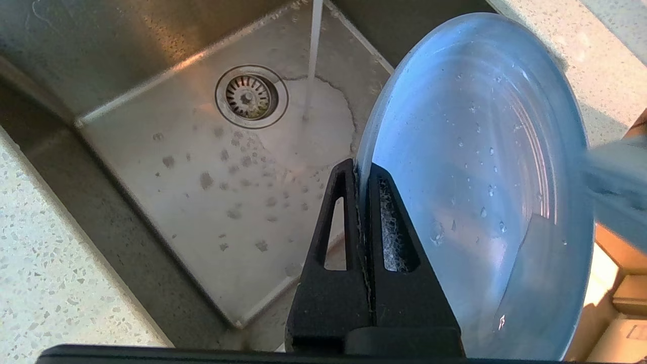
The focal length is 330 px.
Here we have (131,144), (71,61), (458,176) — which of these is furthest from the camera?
(131,144)

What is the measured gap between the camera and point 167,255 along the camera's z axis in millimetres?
447

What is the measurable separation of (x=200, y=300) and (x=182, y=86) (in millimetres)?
351

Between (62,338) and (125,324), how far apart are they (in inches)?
1.50

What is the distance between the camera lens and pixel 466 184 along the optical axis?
0.193m

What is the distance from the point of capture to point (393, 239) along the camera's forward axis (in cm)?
9.9

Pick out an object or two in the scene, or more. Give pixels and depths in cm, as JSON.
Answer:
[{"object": "light blue plate", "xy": [480, 167], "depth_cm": 19.9}, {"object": "sink", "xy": [202, 167], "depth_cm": 52.5}, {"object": "drain", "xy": [251, 95], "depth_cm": 58.1}]

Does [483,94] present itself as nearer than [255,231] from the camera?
Yes

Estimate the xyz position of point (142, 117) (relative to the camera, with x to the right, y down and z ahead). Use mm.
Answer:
(-291, -110, 525)

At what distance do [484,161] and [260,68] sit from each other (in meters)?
0.495

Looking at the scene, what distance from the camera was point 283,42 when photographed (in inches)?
24.55

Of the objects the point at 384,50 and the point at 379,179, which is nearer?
the point at 379,179

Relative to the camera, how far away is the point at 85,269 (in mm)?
242

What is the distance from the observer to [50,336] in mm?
224

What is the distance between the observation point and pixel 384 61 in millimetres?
622

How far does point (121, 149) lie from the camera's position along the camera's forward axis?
0.505 meters

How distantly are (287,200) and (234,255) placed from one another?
117mm

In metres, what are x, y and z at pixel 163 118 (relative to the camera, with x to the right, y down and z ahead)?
(-0.260, -0.109, 0.533)
